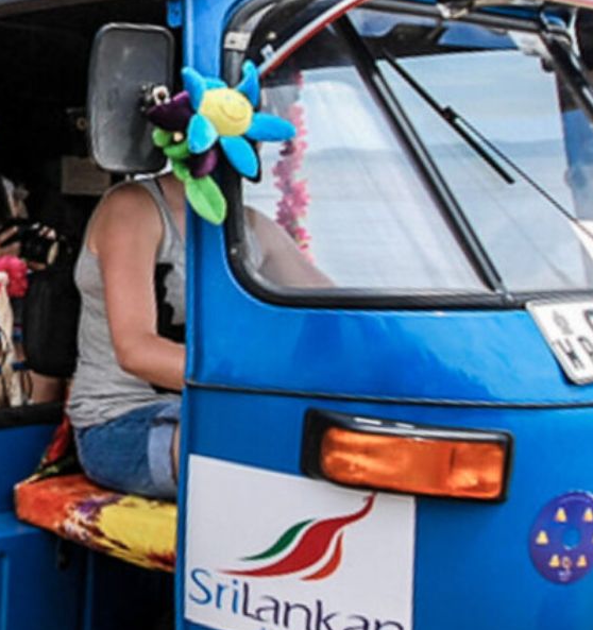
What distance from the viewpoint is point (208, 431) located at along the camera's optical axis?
286 cm

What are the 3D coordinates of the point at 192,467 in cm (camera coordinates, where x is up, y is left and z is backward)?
(-33, 22, -290)

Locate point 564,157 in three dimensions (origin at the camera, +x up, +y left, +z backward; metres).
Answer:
(0.40, -0.68, -3.41)

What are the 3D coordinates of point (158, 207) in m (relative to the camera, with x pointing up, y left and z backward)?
(0.27, 0.35, -3.33)

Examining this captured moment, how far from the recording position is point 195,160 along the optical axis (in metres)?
2.81

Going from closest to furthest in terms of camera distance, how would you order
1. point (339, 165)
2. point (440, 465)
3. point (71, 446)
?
point (440, 465)
point (339, 165)
point (71, 446)

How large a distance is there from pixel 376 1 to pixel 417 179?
430 millimetres

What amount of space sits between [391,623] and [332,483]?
29 centimetres

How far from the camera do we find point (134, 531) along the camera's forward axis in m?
3.28

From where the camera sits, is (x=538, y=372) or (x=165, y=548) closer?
(x=538, y=372)

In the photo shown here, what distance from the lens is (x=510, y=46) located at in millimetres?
3394

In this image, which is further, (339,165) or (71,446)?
(71,446)

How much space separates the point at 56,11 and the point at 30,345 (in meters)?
0.98

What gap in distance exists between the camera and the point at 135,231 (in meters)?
3.29

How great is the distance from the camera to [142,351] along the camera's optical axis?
127 inches

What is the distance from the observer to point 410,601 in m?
2.63

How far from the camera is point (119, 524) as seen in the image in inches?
131

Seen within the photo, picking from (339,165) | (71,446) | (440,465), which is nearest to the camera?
(440,465)

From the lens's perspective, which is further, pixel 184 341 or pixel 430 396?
pixel 184 341

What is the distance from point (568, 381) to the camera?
2654 millimetres

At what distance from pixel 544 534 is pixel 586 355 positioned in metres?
0.38

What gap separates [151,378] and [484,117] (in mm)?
1024

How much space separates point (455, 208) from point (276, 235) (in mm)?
418
